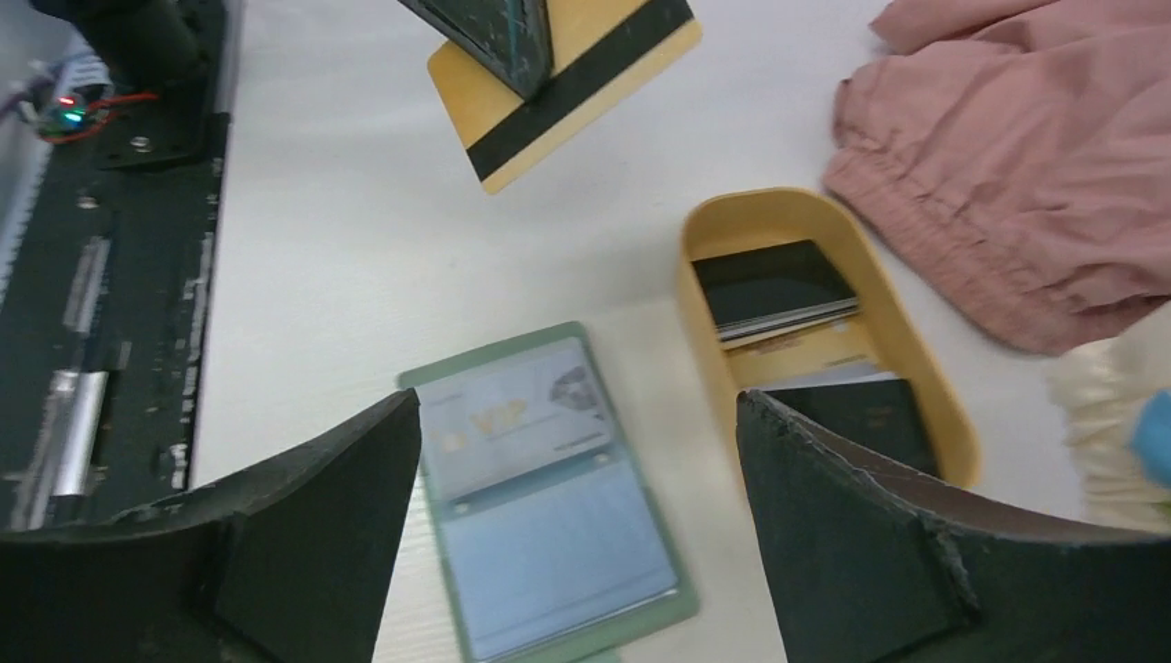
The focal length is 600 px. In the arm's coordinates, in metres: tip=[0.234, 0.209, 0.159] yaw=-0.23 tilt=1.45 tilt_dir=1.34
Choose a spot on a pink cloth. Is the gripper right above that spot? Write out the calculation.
Pink cloth: pixel (1001, 162)
Going straight down, the gripper lands at: (578, 540)
Error right in the image ≈ 0.251 m
Error up in the image ≈ 0.209 m
Image right, in the arm's axes = (cos(yaw), sin(yaw)) = (cos(-0.23), sin(-0.23)) = (0.974, -0.228)
Image up, in the arm's axes = (-sin(yaw), cos(yaw)) = (0.228, 0.974)
Move = error right × image right + error up × image up = 0.251 × (0.974, -0.228) + 0.209 × (0.228, 0.974) = (0.292, 0.146) m
New position = tip + move = (0.234, 0.209) + (0.292, 0.146) = (0.526, 0.355) m
Length of the move = √(0.292² + 0.146²) = 0.326 m
Lined up (within 0.02 m)? 0.326 ≥ 0.02, so no
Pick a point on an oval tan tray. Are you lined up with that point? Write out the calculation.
Oval tan tray: pixel (754, 220)
Going straight down, the gripper lands at: (578, 540)
Error right in the image ≈ 0.103 m
Error up in the image ≈ 0.178 m
Image right, in the arm's axes = (cos(yaw), sin(yaw)) = (cos(-0.23), sin(-0.23)) = (0.974, -0.228)
Image up, in the arm's axes = (-sin(yaw), cos(yaw)) = (0.228, 0.974)
Move = error right × image right + error up × image up = 0.103 × (0.974, -0.228) + 0.178 × (0.228, 0.974) = (0.141, 0.150) m
New position = tip + move = (0.234, 0.209) + (0.141, 0.150) = (0.375, 0.359) m
Length of the move = √(0.141² + 0.150²) = 0.206 m
Lined up (within 0.02 m)? 0.206 ≥ 0.02, so no
